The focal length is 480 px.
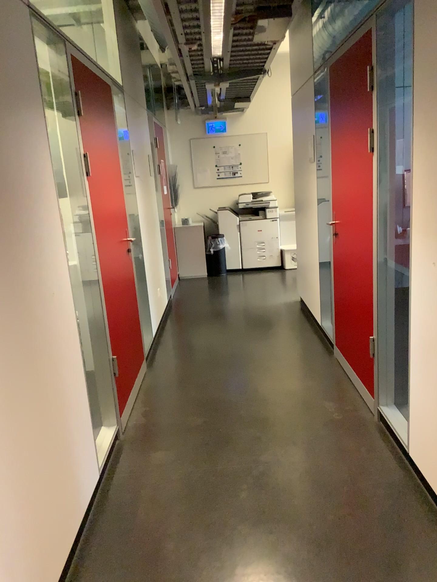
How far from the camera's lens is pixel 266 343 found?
4.15m

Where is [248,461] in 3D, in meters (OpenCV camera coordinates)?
(0.16, 0.91, 2.48)

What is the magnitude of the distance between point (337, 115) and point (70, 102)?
1.71m

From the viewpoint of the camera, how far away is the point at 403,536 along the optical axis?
193cm

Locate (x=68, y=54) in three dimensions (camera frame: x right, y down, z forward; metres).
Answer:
(-0.72, -1.12, 2.35)

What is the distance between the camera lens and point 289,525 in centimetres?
202

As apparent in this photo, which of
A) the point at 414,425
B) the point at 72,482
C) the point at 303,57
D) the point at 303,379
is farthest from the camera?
the point at 303,57

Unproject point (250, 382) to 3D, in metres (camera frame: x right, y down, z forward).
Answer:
(0.23, 0.69, 3.42)

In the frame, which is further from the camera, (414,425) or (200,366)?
(200,366)

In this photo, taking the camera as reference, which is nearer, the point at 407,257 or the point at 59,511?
the point at 59,511

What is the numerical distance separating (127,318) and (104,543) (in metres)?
1.56

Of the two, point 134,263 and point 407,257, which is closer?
point 407,257

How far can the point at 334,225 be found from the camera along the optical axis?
10.7 feet

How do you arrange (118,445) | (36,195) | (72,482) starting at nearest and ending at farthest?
1. (36,195)
2. (72,482)
3. (118,445)

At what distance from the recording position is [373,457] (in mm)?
2441

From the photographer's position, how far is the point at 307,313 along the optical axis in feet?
15.8

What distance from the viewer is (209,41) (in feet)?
9.98

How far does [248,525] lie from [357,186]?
1.87 metres

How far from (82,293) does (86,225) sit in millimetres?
373

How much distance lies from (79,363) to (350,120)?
6.70 feet

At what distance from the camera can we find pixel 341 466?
2.38 m

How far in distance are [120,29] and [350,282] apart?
110 inches

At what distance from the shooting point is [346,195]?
2988mm
